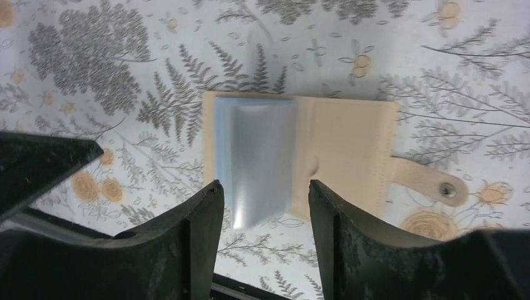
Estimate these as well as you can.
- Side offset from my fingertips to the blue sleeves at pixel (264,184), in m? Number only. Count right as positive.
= -0.002
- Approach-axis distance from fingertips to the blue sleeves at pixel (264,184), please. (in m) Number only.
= 0.045
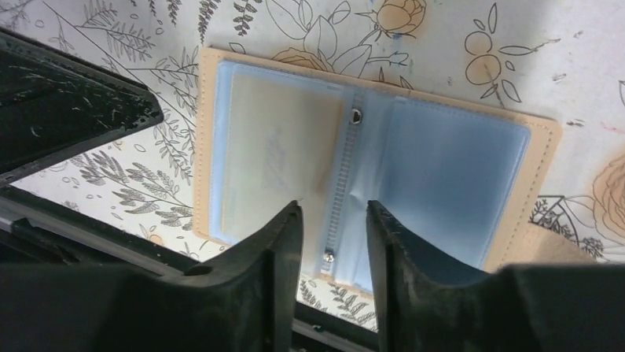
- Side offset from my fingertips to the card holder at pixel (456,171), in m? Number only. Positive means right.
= +0.051
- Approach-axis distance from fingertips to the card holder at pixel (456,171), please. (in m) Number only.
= 0.008
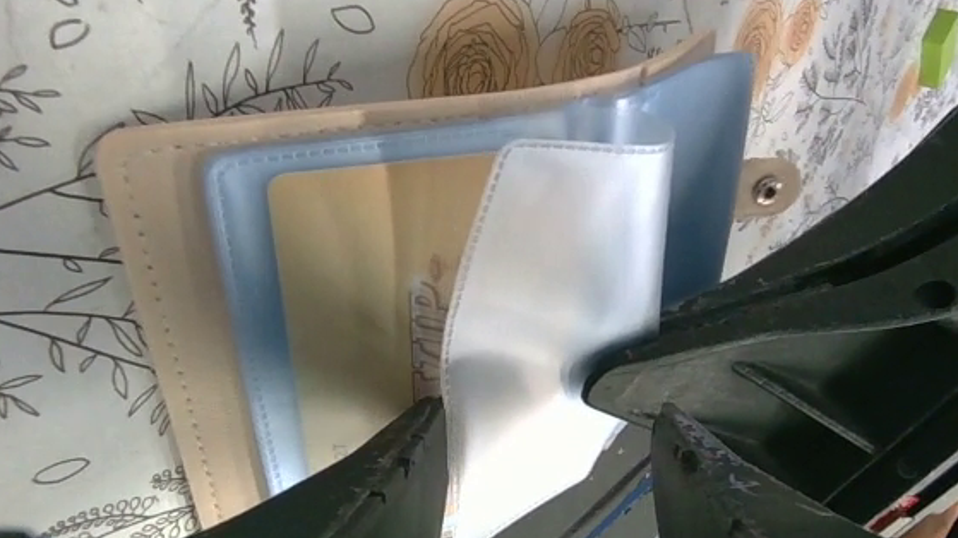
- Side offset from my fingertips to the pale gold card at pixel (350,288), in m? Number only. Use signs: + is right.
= -0.037
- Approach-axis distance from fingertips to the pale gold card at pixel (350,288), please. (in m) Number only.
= 0.012
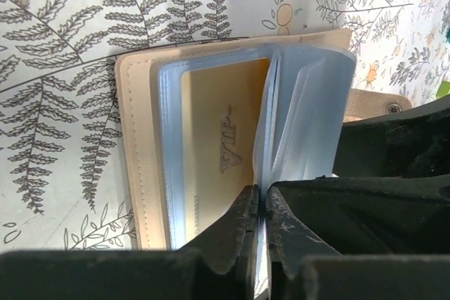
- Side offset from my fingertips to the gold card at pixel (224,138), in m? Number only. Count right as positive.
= -0.016
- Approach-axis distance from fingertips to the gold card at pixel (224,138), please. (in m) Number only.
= 0.024
